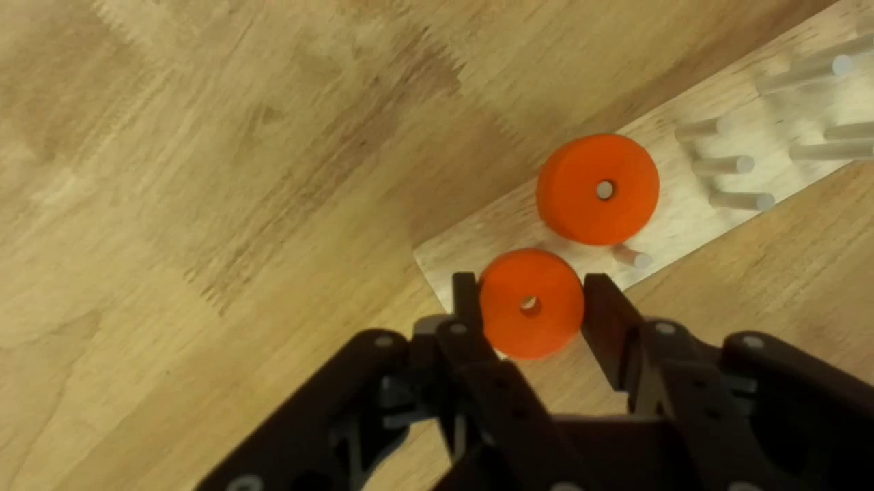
Which way must the camera pan, left or right, for the seated orange disc to leave the frame without ever passing the middle?
=> Left.
To reach the seated orange disc from the image centre, should the gripper move towards or away from the image's right edge?
=> Towards.
